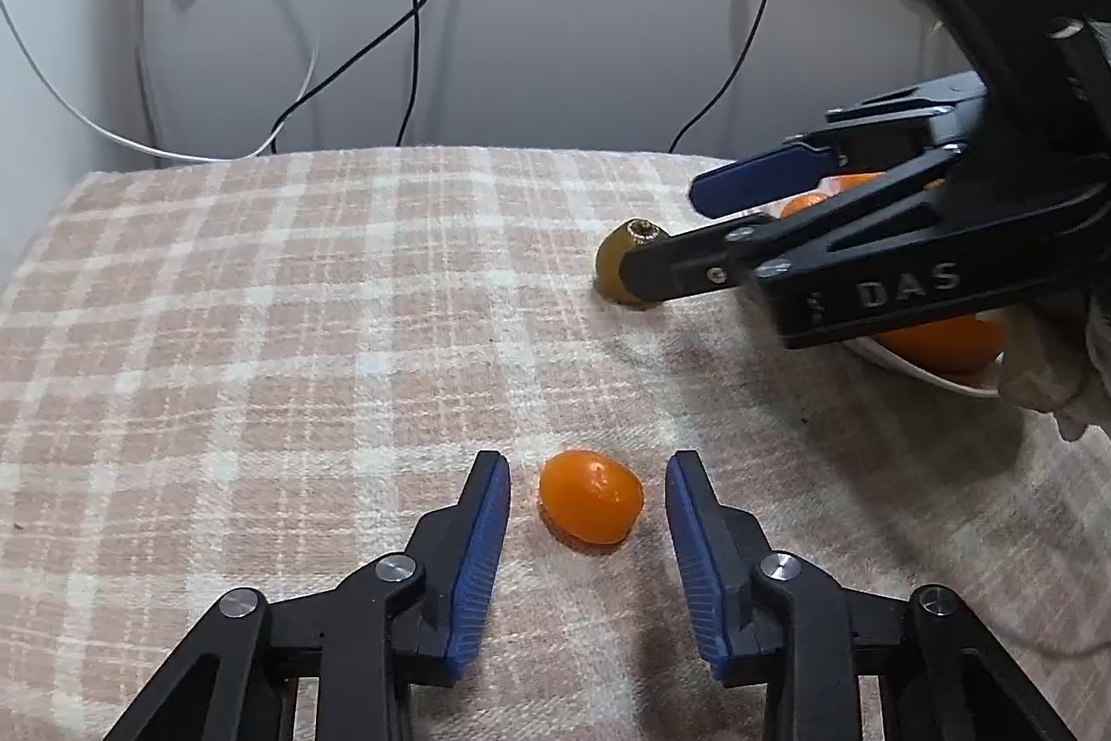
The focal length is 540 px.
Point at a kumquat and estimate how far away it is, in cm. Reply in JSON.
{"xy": [591, 499], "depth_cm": 13.1}
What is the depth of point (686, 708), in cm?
10.8
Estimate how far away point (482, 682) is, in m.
0.10
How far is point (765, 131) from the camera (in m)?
0.52
